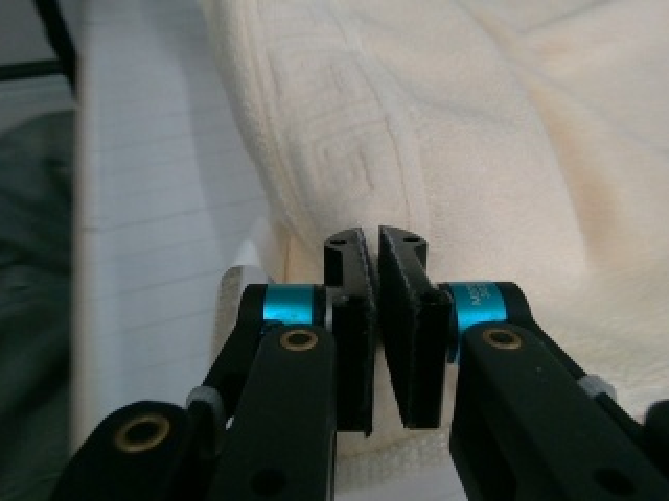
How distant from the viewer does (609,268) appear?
223 millimetres

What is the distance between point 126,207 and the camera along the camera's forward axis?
0.23 m

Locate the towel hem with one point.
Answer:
(352, 447)

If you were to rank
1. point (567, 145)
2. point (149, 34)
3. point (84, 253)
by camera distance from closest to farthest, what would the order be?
point (84, 253) < point (567, 145) < point (149, 34)

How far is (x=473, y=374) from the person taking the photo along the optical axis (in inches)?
2.70

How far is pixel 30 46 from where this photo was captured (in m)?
1.29

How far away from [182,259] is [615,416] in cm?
19.2

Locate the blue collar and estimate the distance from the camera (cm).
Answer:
(477,305), 8.2 cm

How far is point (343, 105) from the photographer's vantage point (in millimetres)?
169

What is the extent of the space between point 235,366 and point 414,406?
3.4 cm

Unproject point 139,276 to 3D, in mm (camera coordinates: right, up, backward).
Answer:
(-92, -12, -211)

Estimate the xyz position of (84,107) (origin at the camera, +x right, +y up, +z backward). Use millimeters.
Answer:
(-155, 89, -277)

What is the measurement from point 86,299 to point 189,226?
0.06 metres

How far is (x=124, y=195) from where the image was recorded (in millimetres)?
238

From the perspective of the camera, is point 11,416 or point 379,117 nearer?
point 379,117

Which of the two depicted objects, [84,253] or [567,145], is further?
[567,145]

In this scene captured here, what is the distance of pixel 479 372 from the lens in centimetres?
6.6

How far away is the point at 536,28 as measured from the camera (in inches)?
13.77

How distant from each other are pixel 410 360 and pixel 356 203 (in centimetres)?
8.3
